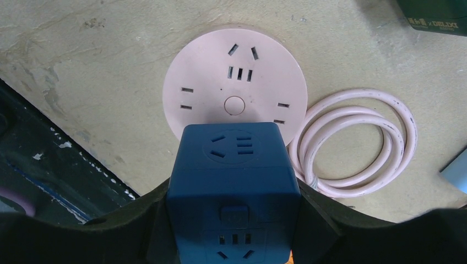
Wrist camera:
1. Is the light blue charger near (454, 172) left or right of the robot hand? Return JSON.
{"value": "right"}
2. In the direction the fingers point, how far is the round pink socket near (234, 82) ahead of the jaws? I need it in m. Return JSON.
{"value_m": 0.051}
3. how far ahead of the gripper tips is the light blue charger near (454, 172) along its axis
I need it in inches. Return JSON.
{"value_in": 1.5}
